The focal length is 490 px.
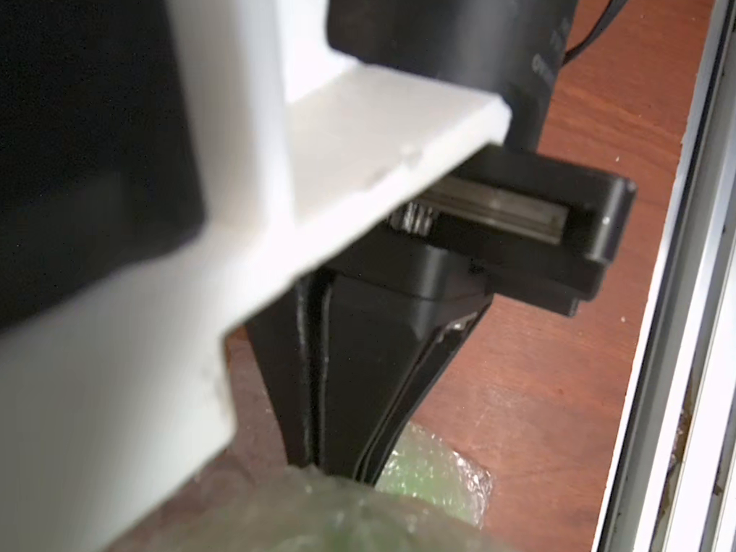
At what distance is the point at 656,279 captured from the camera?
0.23m

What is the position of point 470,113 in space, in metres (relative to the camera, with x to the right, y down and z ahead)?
(0.015, -0.021, 0.069)

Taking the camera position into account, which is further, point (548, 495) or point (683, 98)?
point (683, 98)

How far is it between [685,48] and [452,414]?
210 millimetres

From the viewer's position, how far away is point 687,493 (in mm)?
215

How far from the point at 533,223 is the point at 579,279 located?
1.2cm

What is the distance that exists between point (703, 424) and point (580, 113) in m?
0.16

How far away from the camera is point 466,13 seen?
0.255 ft

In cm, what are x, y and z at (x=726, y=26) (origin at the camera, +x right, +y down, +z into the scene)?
(19.5, -12.6, 25.1)

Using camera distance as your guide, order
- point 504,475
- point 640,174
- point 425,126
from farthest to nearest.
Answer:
point 640,174 → point 504,475 → point 425,126

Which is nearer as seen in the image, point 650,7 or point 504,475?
point 504,475

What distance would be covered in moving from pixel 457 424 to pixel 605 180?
155mm

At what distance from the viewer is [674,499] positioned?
0.21 metres

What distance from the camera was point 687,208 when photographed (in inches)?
9.34

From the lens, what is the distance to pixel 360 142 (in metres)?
0.06

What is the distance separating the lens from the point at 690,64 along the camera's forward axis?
0.24 metres

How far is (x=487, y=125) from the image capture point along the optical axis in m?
0.07

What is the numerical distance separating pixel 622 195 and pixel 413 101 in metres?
0.04

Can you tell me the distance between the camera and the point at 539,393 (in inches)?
8.37

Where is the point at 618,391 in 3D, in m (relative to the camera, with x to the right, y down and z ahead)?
(0.123, 0.052, 0.216)

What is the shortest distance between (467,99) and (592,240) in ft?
0.09

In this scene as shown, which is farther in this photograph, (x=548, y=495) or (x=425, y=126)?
(x=548, y=495)

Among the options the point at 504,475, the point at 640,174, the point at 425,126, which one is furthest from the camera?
the point at 640,174
